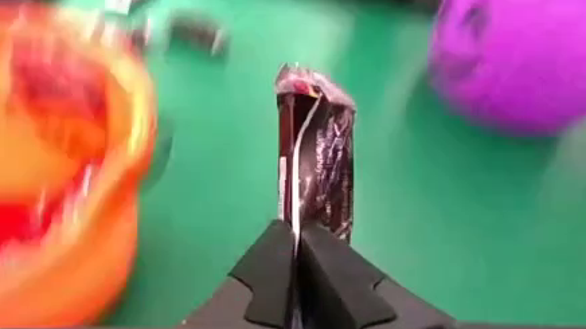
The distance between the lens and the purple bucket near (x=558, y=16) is 0.30 m.
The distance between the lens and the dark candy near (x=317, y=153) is 0.12 m.
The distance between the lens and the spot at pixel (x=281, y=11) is 0.48 m.
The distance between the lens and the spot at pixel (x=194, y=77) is 0.40 m.
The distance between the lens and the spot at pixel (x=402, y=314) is 0.06 m.
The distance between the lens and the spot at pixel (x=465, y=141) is 0.38 m.
